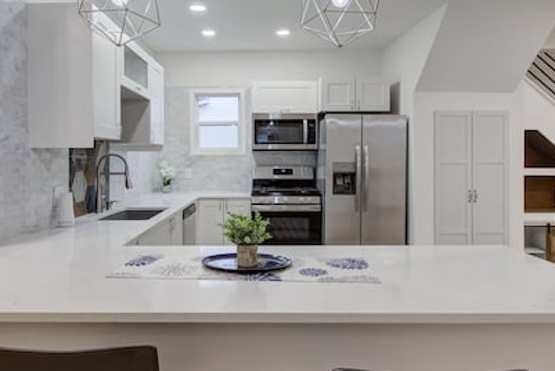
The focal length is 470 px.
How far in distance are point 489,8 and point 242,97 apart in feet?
9.32

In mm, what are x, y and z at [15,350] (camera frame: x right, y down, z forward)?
(-579, 364, 1028)

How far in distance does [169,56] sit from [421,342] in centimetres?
493

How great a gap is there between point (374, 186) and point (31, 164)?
11.0 feet

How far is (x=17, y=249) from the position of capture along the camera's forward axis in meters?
2.14

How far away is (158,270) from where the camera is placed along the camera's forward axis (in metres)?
1.78

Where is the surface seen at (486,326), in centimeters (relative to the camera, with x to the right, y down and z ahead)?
(66, 44, 156)

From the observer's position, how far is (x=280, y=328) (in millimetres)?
1542

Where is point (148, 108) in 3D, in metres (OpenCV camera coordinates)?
(-1.11, -0.66, 3.94)

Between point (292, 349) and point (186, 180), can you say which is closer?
point (292, 349)

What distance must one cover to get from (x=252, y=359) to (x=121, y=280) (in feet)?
1.72

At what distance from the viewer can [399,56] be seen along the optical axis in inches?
202

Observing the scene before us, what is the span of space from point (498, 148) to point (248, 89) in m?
2.85

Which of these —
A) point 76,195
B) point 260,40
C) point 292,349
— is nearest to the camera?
point 292,349

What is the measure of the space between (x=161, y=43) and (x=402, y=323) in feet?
15.0

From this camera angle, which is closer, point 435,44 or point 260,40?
point 435,44

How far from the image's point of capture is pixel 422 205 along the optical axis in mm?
4884

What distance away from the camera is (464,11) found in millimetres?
4004

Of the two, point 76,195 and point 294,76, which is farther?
point 294,76

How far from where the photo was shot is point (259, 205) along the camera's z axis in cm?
500

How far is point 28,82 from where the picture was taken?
8.18 ft

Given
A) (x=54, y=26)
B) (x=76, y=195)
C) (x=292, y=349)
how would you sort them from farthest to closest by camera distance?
1. (x=76, y=195)
2. (x=54, y=26)
3. (x=292, y=349)

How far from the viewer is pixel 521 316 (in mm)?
1373
